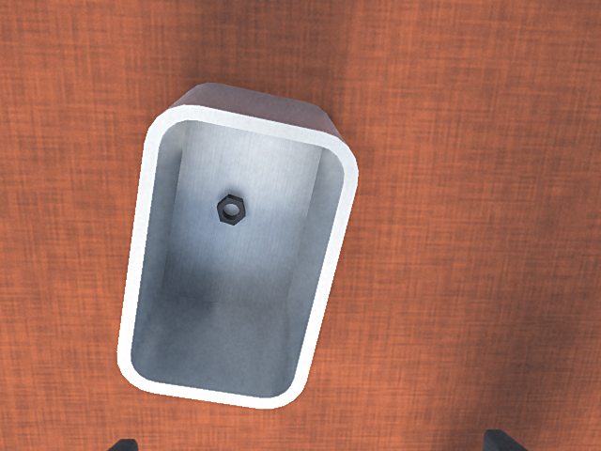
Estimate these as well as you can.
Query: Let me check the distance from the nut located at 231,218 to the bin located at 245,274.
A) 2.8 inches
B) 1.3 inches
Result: B) 1.3 inches
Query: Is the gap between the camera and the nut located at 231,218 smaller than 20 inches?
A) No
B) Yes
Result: B) Yes
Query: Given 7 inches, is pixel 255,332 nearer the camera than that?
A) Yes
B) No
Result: B) No
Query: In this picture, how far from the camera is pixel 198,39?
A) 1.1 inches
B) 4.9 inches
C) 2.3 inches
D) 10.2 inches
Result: D) 10.2 inches
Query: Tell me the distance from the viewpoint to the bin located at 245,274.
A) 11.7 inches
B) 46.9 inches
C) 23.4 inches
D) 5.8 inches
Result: A) 11.7 inches
